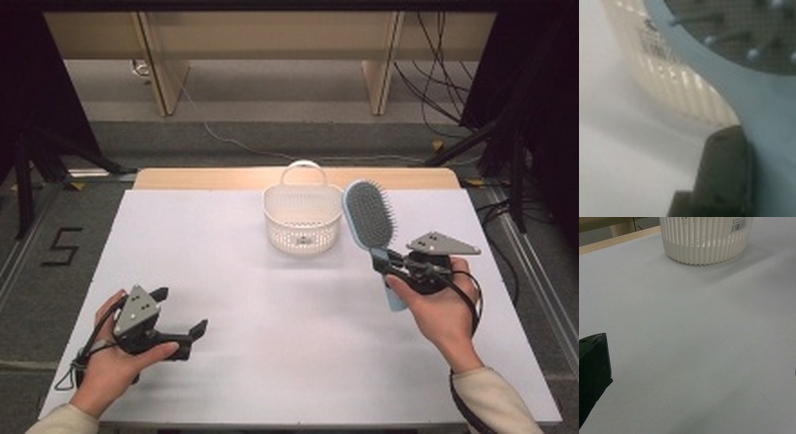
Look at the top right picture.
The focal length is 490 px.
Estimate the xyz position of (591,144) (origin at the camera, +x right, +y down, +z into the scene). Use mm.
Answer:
(-55, 21, 295)

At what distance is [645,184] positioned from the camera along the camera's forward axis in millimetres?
266

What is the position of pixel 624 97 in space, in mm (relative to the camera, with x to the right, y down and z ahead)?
(-39, -7, 321)

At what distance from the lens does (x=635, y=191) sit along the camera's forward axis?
264 millimetres

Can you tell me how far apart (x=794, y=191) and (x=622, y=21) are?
190mm

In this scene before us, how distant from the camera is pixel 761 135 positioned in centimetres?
9.1

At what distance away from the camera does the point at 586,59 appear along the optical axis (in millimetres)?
356

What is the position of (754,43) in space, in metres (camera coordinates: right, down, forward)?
(0.012, -0.012, 0.089)

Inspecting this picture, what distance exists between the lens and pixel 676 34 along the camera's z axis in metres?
0.092

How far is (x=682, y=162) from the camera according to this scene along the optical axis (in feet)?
0.898

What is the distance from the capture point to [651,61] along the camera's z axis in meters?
0.267

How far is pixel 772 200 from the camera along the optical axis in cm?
8.9

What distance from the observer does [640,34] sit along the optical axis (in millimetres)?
256

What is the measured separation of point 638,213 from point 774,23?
18.5 cm
